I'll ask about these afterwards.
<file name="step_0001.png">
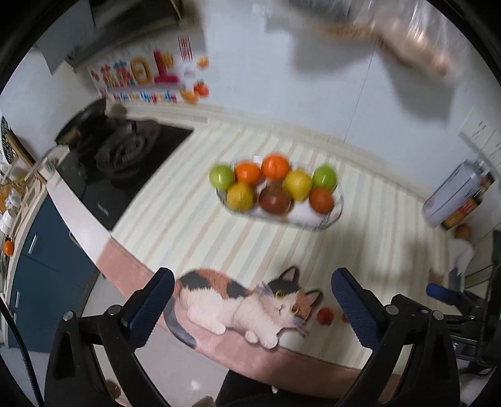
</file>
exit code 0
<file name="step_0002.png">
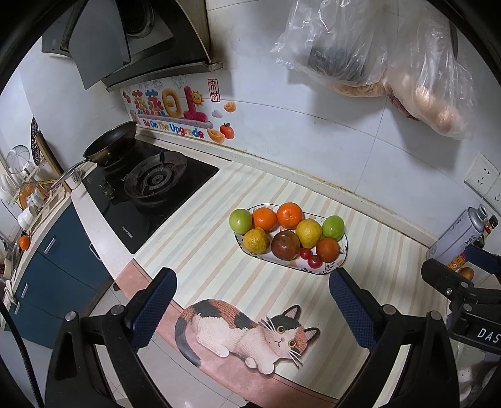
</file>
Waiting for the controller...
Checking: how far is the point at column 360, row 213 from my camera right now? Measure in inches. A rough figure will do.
That's 20 inches.
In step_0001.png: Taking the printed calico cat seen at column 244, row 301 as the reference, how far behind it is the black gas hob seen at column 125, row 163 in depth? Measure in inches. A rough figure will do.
Roughly 5 inches farther from the camera.
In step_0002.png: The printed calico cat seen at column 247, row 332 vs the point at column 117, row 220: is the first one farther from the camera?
no
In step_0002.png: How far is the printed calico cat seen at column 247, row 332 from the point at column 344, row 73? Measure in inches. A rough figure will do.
About 20 inches apart.
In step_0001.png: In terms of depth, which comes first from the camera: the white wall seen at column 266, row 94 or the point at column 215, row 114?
the white wall seen at column 266, row 94
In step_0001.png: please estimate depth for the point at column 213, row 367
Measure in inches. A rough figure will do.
Close to 32 inches.
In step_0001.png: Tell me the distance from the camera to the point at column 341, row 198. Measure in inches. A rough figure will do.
16 inches.
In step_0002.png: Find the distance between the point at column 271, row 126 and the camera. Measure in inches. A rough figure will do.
About 19 inches.
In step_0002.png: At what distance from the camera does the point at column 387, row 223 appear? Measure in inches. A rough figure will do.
18 inches, roughly.
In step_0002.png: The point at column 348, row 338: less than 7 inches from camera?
no
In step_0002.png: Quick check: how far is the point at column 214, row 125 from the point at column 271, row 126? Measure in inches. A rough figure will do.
It comes to 9 inches.
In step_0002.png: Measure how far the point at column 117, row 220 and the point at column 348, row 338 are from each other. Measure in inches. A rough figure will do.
29 inches
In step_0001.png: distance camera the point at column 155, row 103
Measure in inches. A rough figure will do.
Around 24 inches.
